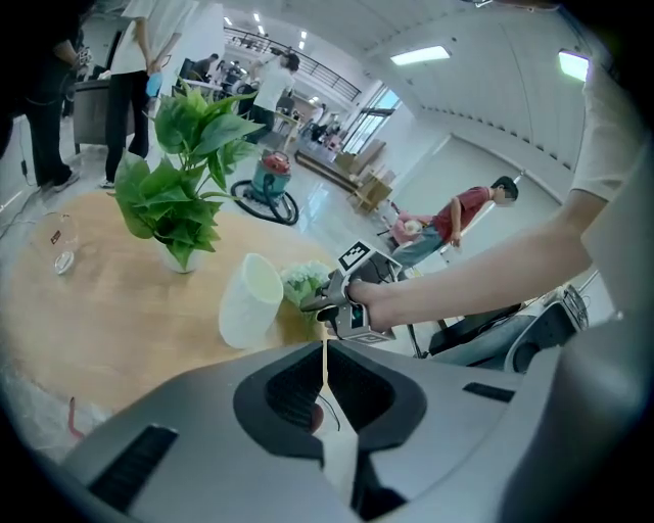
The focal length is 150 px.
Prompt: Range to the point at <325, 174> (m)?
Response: 3.13 m

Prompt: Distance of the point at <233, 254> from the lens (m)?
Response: 0.35 m

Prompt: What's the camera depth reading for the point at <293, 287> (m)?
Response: 0.33 m

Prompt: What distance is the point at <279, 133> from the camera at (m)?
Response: 2.98 m

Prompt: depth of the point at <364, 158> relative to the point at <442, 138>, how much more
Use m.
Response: 1.47 m

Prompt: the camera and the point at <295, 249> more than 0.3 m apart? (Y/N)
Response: Y

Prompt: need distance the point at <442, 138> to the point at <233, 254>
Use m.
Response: 4.16 m

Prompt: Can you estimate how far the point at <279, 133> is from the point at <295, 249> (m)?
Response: 4.08 m

